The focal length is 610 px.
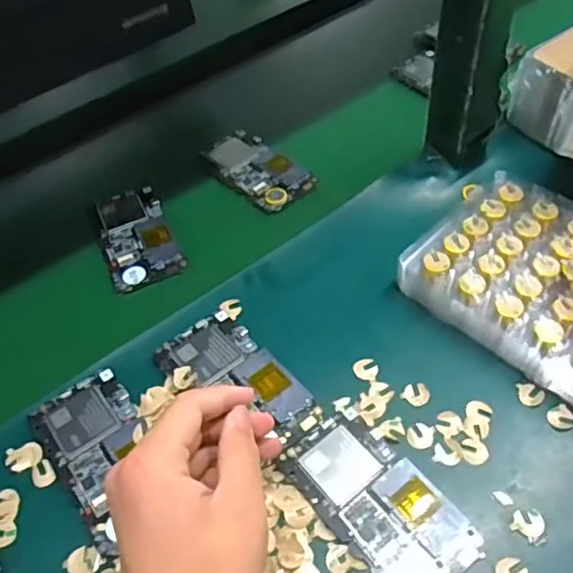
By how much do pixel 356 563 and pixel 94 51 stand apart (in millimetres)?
603

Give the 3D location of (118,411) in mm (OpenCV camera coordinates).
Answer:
(-120, 89, 437)

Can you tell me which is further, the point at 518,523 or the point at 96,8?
the point at 96,8

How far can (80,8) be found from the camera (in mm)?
670

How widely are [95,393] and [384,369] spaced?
21.2cm

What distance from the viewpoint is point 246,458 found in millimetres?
321

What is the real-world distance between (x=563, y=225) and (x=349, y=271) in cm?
17.3

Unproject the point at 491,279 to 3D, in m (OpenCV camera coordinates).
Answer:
(0.154, -0.005, 0.460)

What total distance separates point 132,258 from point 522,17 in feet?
2.705

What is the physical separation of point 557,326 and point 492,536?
15.0 cm

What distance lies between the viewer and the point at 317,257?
523 millimetres

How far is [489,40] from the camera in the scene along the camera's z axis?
47.9 centimetres

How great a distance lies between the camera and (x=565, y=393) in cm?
41.9

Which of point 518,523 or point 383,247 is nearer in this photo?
point 518,523

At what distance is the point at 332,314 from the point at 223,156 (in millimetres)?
237

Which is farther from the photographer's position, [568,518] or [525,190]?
[525,190]

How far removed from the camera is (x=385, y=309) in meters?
0.487

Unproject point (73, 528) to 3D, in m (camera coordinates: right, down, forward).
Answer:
(-0.137, 0.156, 0.395)

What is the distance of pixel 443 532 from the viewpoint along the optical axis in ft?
1.228

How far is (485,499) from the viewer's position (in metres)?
0.394

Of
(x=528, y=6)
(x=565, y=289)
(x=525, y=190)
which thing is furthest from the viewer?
(x=528, y=6)

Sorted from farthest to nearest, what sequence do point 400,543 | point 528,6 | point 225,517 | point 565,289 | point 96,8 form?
1. point 528,6
2. point 96,8
3. point 565,289
4. point 400,543
5. point 225,517

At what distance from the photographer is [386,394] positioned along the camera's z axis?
1.444 feet
